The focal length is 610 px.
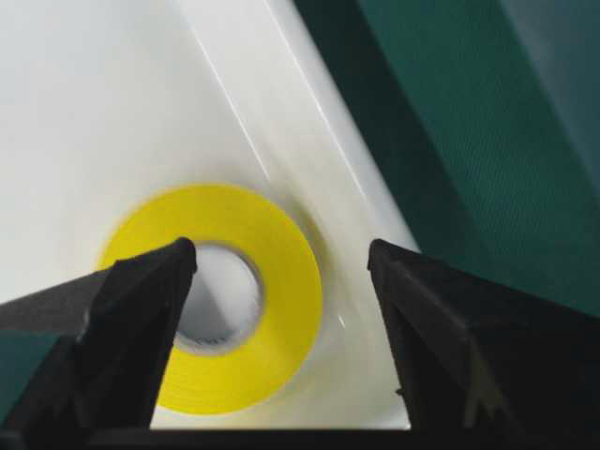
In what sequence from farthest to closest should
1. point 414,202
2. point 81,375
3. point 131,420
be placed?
point 414,202
point 131,420
point 81,375

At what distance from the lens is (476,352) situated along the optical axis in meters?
0.089

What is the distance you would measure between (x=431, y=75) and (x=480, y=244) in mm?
68

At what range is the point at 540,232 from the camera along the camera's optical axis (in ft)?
0.776

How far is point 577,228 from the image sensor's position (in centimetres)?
23.9

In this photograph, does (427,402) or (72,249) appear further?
(72,249)

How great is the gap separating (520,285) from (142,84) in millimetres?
158

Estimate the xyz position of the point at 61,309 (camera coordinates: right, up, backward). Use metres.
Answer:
(-0.038, -0.012, -0.097)

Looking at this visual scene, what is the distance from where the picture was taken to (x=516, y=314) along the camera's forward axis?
0.096 metres

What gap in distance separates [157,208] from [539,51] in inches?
6.38

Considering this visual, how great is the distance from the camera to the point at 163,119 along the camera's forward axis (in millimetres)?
211

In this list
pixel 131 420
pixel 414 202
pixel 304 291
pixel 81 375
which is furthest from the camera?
pixel 414 202

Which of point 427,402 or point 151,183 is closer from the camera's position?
point 427,402

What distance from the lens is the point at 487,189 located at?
0.235 m

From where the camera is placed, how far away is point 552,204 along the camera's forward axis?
0.238 meters

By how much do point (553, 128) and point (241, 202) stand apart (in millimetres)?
129

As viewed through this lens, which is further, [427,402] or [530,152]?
[530,152]

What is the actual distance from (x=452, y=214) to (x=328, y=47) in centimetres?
7.9

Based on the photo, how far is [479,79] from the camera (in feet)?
0.782

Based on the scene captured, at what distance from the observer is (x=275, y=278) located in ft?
0.667

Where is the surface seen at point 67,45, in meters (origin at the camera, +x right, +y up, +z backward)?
(-0.075, 0.062, -0.201)

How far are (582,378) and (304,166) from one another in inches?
5.47

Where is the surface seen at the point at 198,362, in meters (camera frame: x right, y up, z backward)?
(-0.032, -0.042, -0.200)
